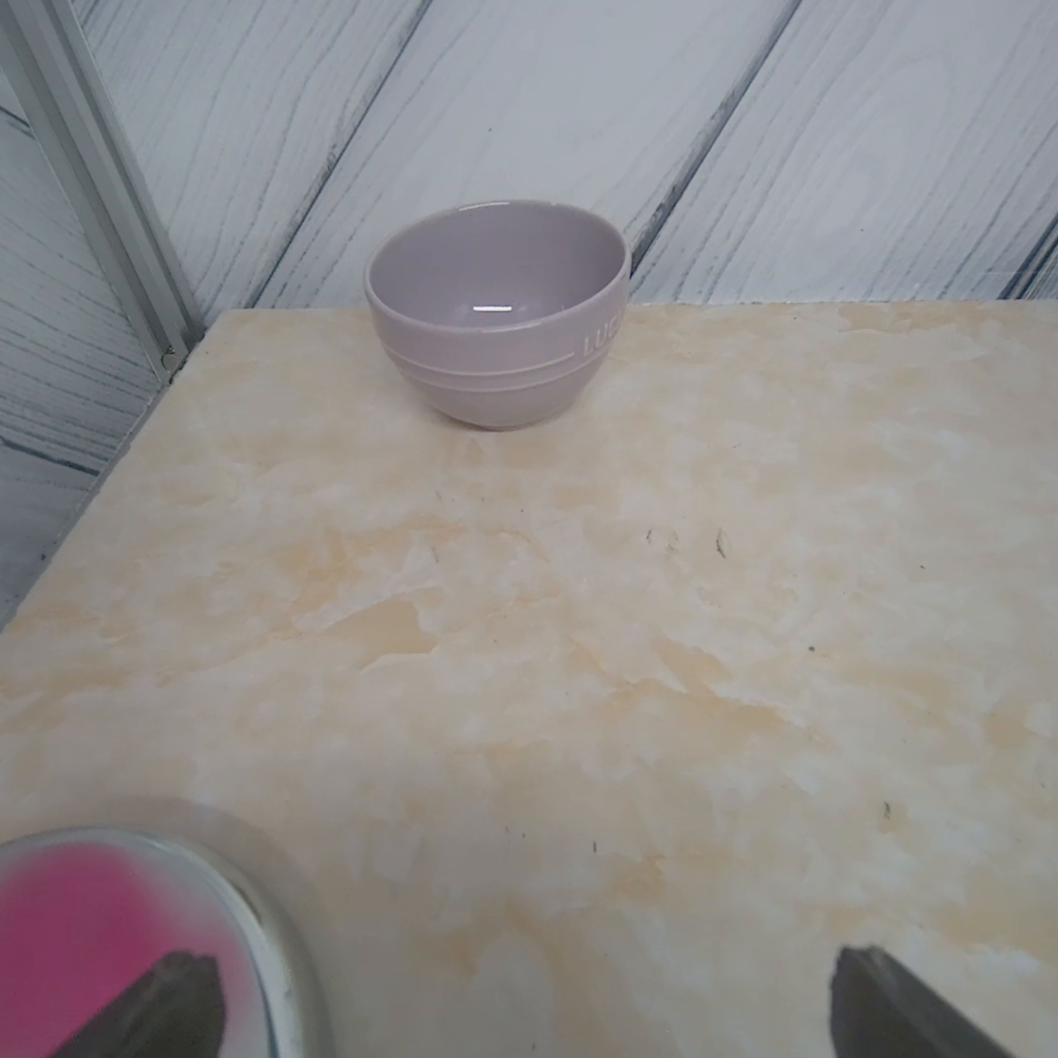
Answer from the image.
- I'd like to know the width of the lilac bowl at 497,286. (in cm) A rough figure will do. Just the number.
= 10
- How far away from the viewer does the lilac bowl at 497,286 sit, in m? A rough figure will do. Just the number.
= 0.32
